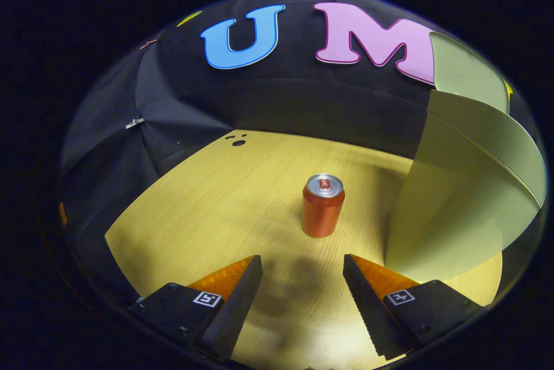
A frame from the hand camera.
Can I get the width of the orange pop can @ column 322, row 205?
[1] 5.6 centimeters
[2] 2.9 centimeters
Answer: 1
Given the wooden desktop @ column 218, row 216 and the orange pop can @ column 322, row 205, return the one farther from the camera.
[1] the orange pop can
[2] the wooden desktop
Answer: 2
